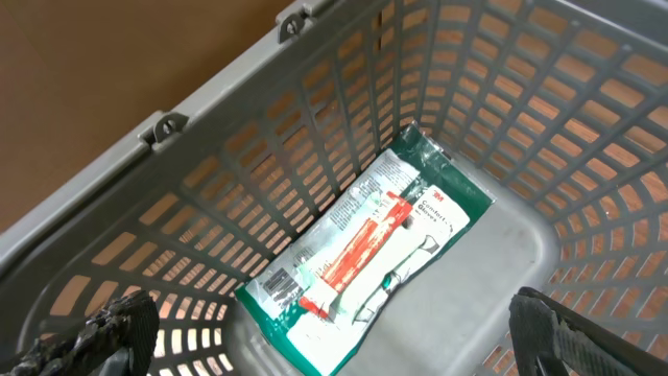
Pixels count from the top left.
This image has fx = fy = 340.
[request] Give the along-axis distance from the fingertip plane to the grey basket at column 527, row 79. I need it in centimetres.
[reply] 22.2 centimetres
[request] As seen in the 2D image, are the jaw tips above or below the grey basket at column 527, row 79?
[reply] below
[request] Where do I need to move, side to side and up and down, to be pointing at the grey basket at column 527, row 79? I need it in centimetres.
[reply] right 16.1 centimetres, up 3.0 centimetres
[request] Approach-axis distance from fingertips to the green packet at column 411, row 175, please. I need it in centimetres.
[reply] 30.0 centimetres
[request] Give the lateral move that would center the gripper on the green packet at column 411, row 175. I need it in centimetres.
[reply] right 9.2 centimetres
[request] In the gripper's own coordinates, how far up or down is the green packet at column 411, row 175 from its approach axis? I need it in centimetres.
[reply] down 9.2 centimetres
